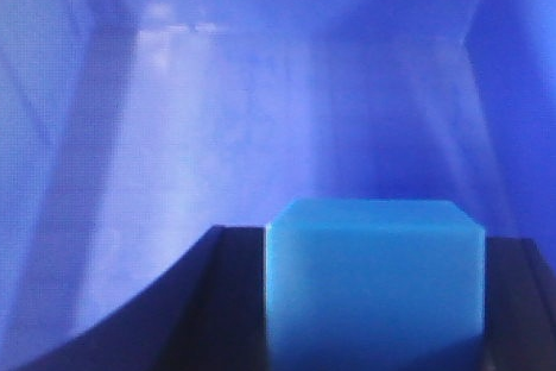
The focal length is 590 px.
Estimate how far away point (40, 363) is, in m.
0.072
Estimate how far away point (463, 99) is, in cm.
48.0
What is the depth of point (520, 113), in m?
0.401
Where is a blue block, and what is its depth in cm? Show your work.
Location: (376, 281)
Endpoints: (266, 318), (482, 318)
Apparent size = 482 - 266 = 216 px
Real size ≈ 3.2 cm
Distance = focal length × real size / apparent size = 590 × 3.2 / 216 = 8.7 cm
